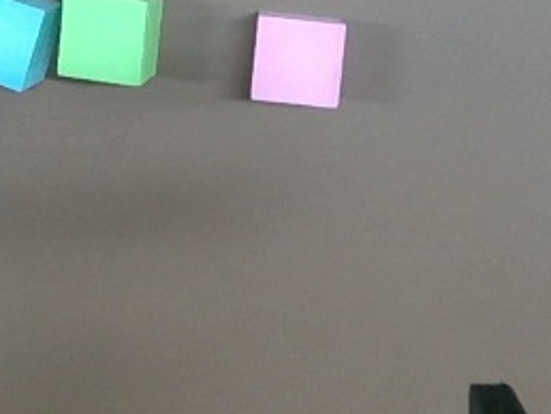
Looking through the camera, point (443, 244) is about 67.2 cm away.
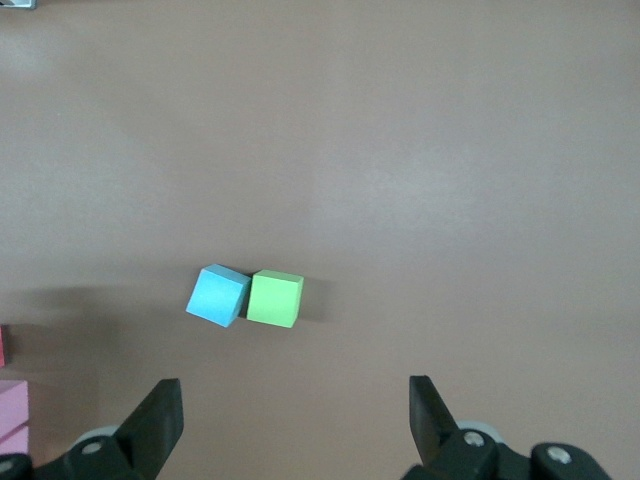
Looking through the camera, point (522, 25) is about 53.4 cm away.
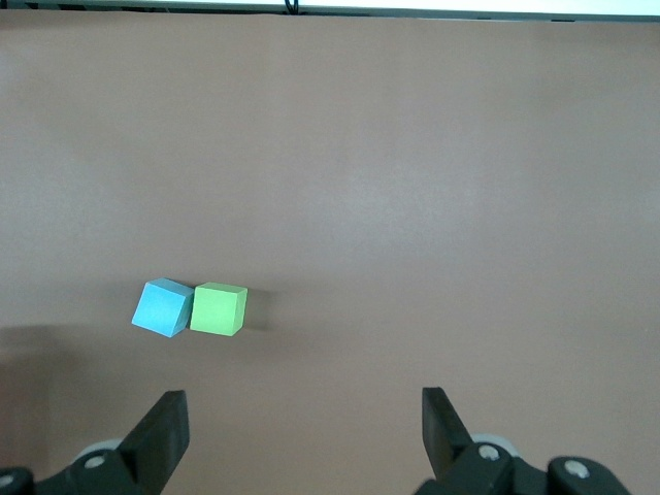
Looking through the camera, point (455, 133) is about 60.7 cm away.
